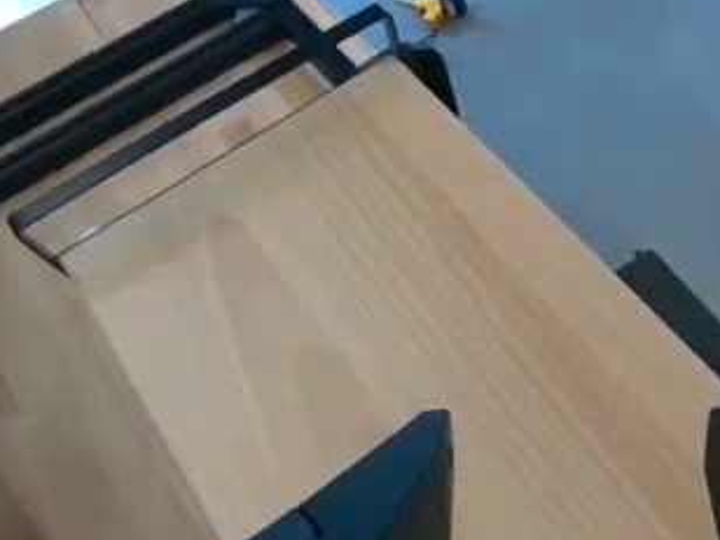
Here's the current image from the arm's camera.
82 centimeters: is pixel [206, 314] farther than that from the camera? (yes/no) no
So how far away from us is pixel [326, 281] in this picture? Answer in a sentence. Pixel [326, 281] sits about 35.7 centimeters away.
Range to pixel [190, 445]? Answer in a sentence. The depth is 33.1 centimeters.
